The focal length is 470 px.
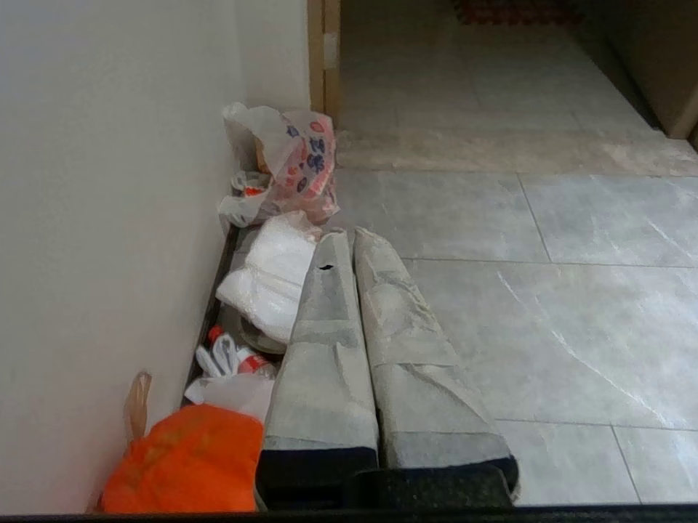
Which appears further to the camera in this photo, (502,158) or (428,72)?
(428,72)

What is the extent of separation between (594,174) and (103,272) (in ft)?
4.498

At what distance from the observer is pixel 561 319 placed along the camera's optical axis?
1.057 metres

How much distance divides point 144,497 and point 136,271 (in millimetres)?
292

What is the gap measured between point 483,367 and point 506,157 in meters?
0.782

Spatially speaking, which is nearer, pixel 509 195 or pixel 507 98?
pixel 509 195

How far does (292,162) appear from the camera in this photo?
1120 mm

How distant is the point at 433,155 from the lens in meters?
1.499

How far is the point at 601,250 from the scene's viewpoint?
3.980 ft

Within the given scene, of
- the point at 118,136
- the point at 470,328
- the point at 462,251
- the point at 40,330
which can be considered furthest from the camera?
the point at 462,251

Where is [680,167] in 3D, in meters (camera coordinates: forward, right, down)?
(1.474, 0.962, -0.275)

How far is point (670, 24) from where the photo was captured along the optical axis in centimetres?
165.1

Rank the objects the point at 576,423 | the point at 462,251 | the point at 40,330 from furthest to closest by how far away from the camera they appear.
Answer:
the point at 462,251
the point at 576,423
the point at 40,330

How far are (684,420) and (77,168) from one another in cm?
105.8

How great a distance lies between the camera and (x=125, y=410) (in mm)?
608

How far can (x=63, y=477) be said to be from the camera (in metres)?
0.473

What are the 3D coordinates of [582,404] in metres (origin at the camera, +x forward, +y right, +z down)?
(0.916, 0.430, 0.267)

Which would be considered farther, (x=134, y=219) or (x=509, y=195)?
(x=509, y=195)

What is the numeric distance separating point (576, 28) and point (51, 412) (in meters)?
2.545

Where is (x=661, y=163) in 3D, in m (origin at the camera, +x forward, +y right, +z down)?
(1.485, 0.917, -0.288)

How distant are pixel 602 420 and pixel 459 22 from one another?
2021 millimetres

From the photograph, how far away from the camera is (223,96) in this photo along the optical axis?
1.063 metres

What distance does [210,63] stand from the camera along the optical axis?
0.949 metres
